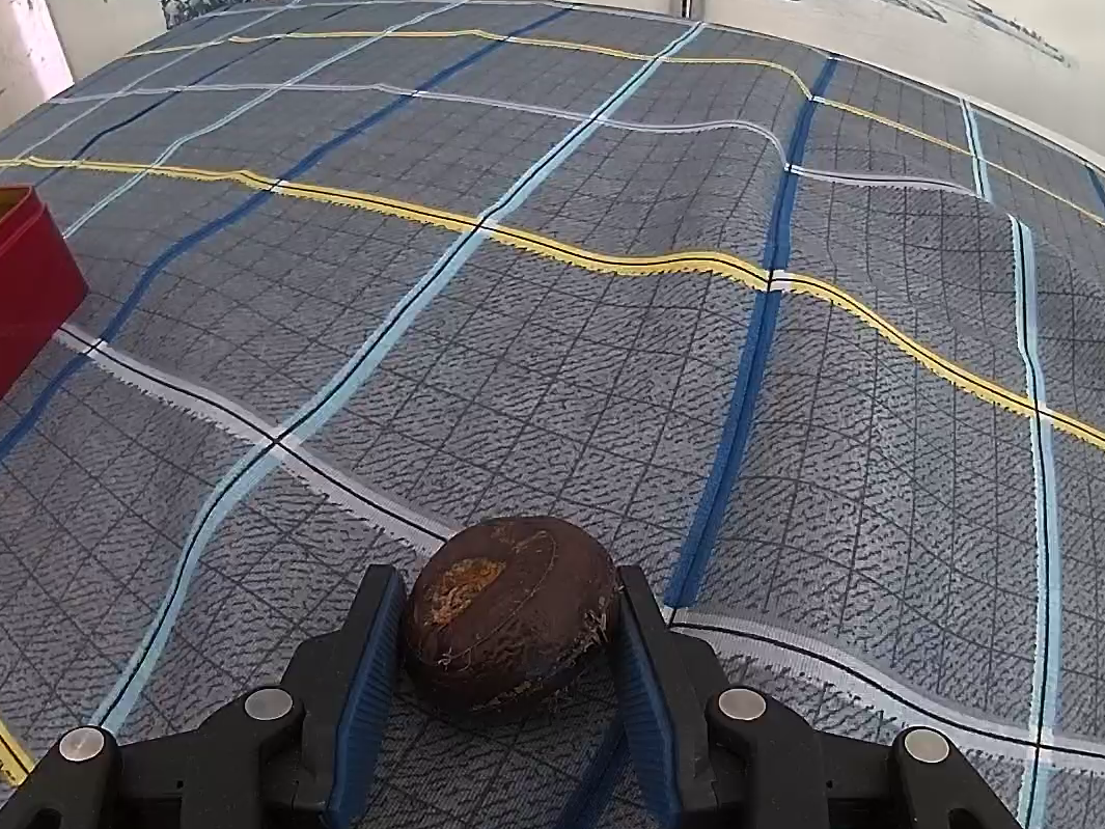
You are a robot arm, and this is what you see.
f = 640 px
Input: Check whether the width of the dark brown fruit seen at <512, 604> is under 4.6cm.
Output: Yes
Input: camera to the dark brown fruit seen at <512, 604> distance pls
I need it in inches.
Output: 4.0
